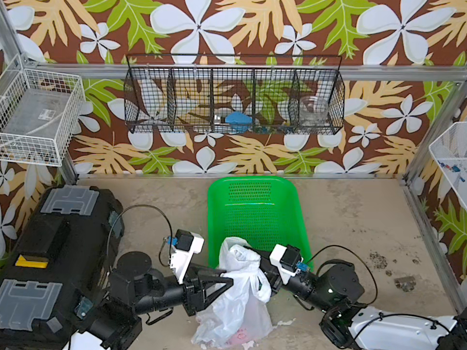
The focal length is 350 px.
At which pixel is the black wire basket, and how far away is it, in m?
(200, 94), 0.998 m
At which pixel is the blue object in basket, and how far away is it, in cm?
(236, 120), 96.4 cm
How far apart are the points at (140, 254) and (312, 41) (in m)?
0.700
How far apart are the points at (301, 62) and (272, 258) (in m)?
0.595
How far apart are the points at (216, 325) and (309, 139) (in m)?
0.712
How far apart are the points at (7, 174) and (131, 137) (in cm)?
38.2
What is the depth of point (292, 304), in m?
0.936
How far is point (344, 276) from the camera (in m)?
0.623
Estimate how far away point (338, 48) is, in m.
0.918
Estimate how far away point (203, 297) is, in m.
0.657
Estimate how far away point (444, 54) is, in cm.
93.5
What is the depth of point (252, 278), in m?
0.686
